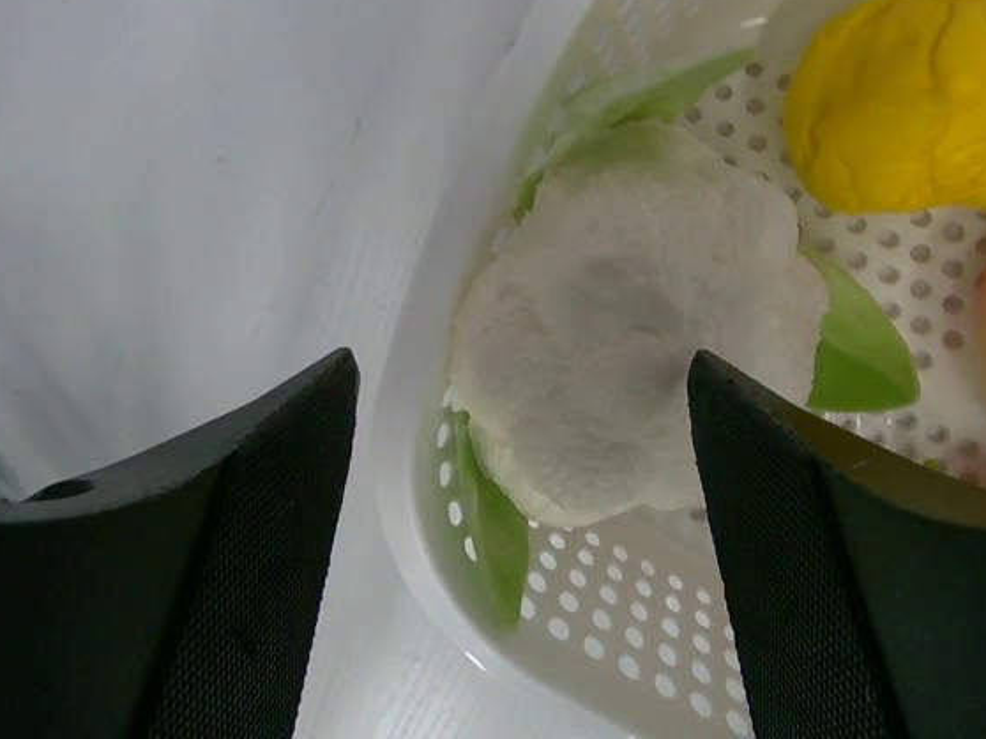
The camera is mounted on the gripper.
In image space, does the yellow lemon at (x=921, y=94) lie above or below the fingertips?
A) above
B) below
A
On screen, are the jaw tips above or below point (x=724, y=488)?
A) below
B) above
B
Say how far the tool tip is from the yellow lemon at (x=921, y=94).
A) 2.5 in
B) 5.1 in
B
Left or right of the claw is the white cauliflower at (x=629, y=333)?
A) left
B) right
B
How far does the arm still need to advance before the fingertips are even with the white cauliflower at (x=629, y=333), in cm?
1.4 cm
